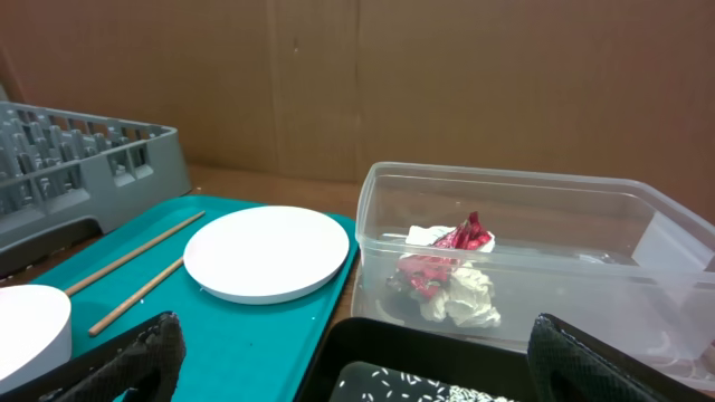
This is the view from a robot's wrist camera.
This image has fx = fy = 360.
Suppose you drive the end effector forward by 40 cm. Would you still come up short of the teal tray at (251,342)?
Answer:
No.
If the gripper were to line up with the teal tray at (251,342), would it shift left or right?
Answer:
The lateral correction needed for the teal tray at (251,342) is to the left.
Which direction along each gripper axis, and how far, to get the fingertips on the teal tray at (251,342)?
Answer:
The fingertips will meet the teal tray at (251,342) after a gripper-frame move of 9.1 cm to the left, 17.6 cm down and 16.5 cm forward.
